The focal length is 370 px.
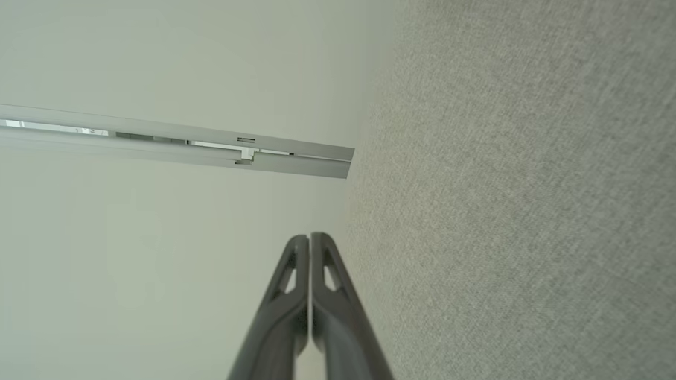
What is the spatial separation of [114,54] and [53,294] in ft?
2.02

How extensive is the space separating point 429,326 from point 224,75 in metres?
0.59

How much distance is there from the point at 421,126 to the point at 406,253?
9.2 centimetres

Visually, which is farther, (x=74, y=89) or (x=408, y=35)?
(x=74, y=89)

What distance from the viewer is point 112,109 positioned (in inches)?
25.88

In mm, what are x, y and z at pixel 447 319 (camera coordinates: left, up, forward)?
(-63, -75, 217)

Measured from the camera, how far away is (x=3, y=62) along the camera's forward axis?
57.7 cm

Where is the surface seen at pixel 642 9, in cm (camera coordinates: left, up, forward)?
(-10.7, 6.3, 14.0)

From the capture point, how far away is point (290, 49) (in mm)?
677

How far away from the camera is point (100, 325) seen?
88.9 cm

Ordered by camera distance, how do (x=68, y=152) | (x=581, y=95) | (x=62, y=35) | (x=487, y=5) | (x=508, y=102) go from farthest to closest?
(x=68, y=152) > (x=62, y=35) > (x=487, y=5) > (x=508, y=102) > (x=581, y=95)

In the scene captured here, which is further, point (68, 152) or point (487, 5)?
point (68, 152)

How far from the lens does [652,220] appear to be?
12.8 centimetres

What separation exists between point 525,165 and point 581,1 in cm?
7.0

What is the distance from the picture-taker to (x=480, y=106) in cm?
21.6

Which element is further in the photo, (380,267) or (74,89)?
(74,89)

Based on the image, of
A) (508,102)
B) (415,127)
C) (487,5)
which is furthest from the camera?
(415,127)

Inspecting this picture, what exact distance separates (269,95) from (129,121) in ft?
0.89

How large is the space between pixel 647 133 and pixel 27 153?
88.3 cm

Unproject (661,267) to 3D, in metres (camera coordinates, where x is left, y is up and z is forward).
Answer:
(-0.103, -0.025, 0.125)

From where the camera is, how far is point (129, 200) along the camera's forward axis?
74.8 centimetres

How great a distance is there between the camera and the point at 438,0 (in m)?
0.28

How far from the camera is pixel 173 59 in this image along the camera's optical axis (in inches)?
25.30
